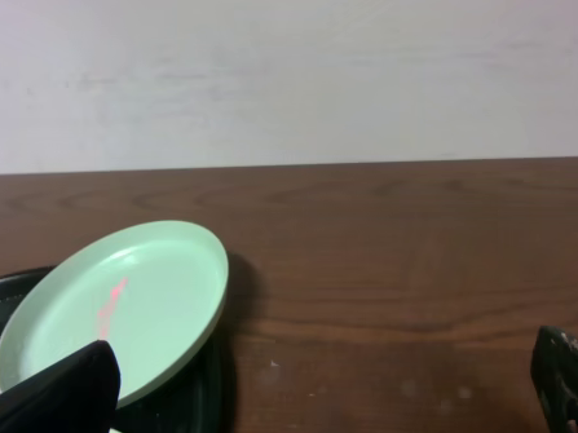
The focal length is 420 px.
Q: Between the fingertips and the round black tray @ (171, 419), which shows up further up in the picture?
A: The fingertips are further up in the picture.
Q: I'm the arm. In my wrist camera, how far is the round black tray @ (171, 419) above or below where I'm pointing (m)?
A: Estimate: 0.164 m down.
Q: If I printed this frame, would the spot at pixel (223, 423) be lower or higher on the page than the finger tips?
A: In the frame, the spot at pixel (223, 423) appears lower than the finger tips.
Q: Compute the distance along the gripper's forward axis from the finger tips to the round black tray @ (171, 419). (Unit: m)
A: Around 0.121 m forward.
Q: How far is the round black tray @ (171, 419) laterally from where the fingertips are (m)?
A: That's 0.094 m left.
